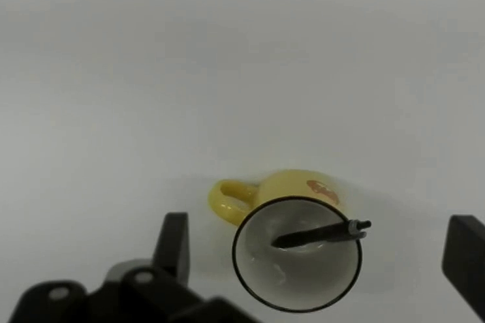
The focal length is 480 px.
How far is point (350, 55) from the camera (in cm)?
38.3
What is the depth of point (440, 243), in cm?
42.8
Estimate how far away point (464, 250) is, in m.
0.147
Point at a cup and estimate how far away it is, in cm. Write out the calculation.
Pixel: (301, 278)
Edges: (267, 177), (317, 310)
Apparent size = √((317 − 267)² + (310 − 177)²) = 142 px
True size ≈ 11.4 cm
Distance from the camera = focal length × true size ÷ apparent size = 480 × 11.4 ÷ 142 = 38.5 cm
